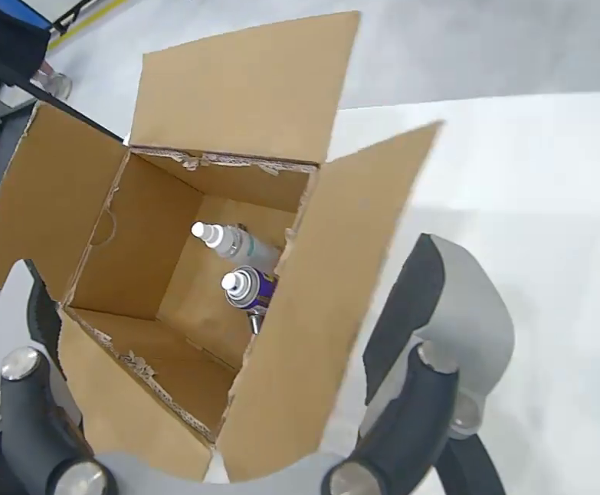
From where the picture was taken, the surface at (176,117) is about 40 centimeters away.
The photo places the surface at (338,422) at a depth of 40 centimeters.
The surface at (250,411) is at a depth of 26 centimeters.
